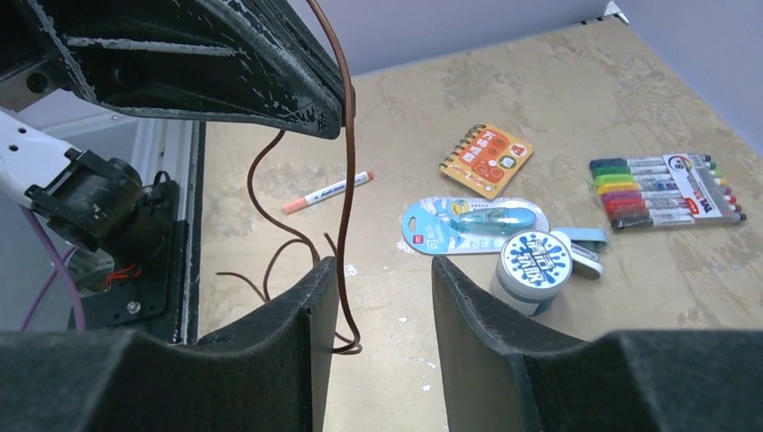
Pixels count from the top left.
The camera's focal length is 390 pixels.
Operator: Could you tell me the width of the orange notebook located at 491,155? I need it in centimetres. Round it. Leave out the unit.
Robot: 8
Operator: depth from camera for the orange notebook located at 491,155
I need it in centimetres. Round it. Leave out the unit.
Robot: 50
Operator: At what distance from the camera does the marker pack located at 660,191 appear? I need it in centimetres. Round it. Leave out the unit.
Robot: 45
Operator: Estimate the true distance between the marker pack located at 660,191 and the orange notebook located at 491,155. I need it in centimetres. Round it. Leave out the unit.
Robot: 20
